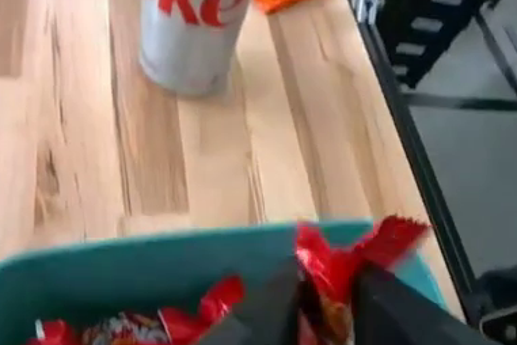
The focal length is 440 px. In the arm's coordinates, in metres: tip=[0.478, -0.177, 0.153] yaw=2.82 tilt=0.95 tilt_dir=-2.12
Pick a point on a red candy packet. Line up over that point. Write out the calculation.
Red candy packet: pixel (330, 294)
Going straight down, the gripper lands at: (329, 280)
Error right in the picture ≈ -0.003 m
Error up in the picture ≈ -0.006 m
Picture right, in the arm's axes = (cos(yaw), sin(yaw)) = (cos(2.82), sin(2.82)) = (-0.949, 0.316)
Picture up, in the arm's axes = (-sin(yaw), cos(yaw)) = (-0.316, -0.949)
Move = error right × picture right + error up × picture up = -0.003 × (-0.949, 0.316) + (-0.006) × (-0.316, -0.949) = (0.005, 0.005) m
Goal = tip + move = (0.478, -0.177) + (0.005, 0.005) = (0.483, -0.172) m
Distance to move = √(0.005² + 0.005²) = 0.007 m
Lined up before the move (within 0.02 m)? 0.007 < 0.02, so yes
